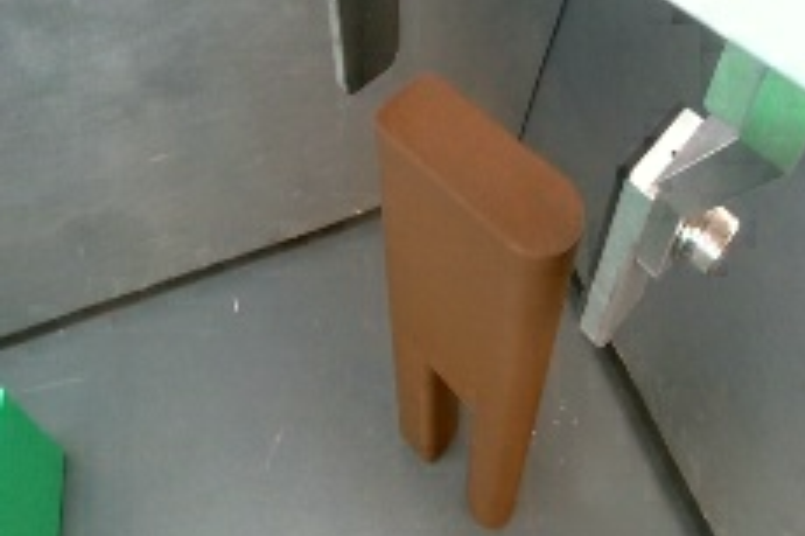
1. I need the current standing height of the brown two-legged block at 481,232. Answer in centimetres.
15.1
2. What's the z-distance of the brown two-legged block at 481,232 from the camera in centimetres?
14.0
